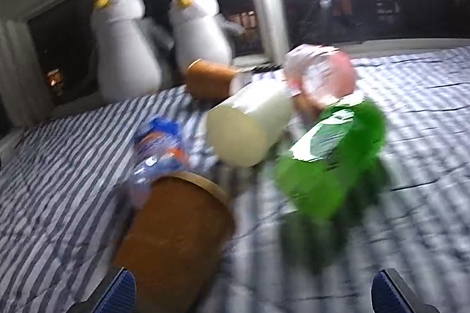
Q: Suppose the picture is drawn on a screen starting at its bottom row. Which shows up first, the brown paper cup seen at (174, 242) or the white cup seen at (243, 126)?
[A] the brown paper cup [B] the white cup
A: A
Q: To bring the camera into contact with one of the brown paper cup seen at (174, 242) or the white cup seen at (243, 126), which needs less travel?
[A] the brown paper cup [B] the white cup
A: A
